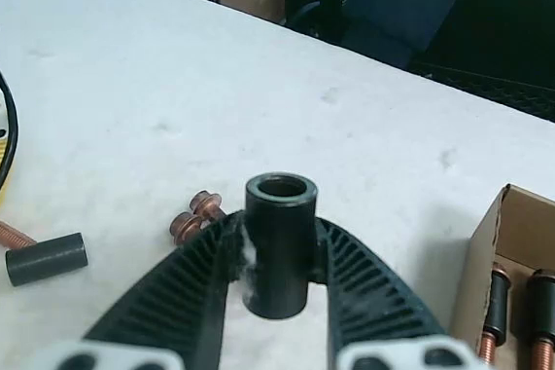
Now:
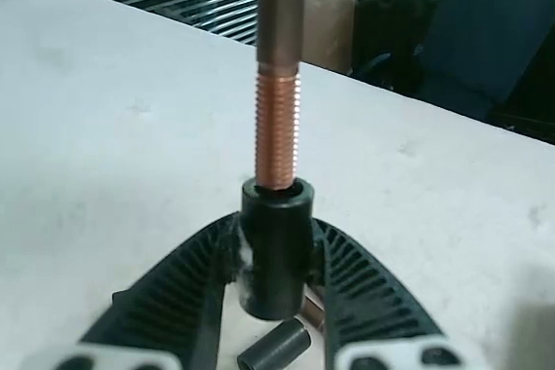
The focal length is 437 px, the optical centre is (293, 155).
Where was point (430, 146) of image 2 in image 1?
[352, 94]
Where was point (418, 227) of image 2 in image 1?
[337, 173]
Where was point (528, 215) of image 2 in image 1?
[439, 159]
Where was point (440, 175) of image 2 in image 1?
[361, 123]
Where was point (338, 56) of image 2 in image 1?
[271, 5]
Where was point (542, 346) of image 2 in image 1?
[444, 277]
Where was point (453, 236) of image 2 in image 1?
[369, 180]
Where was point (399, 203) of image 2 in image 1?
[320, 151]
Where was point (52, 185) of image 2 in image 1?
out of view
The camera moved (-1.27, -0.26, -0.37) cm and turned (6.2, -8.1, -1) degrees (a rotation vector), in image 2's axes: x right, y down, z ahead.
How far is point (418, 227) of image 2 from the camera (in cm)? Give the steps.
Match in image 1: (337, 173)
Lens distortion: small
With the camera's turn undone = (337, 173) rotated by (-6.2, 8.1, 1) degrees = (401, 223)
Disparity in x = 401 − 418 = -17 px
Pixels from centre = 401 − 293 = 108 px
Depth = (focal length × move right − pixels from centre × move ahead) / disparity = (437 × (-1.27) − 108 × (-0.37)) / (-17) = (-554.99 − (-39.96)) / (-17) = -515.03 / (-17) = 30.3 cm
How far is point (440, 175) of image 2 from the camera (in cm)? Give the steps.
Match in image 1: (361, 123)
Lens distortion: small
With the camera's turn undone = (361, 123) rotated by (-6.2, 8.1, 1) degrees = (426, 172)
Disparity in x = 426 − 440 = -14 px
Pixels from centre = 426 − 293 = 133 px
Depth = (focal length × move right − pixels from centre × move ahead) / disparity = (437 × (-1.27) − 133 × (-0.37)) / (-14) = (-554.99 − (-49.21)) / (-14) = -505.78 / (-14) = 36.1 cm
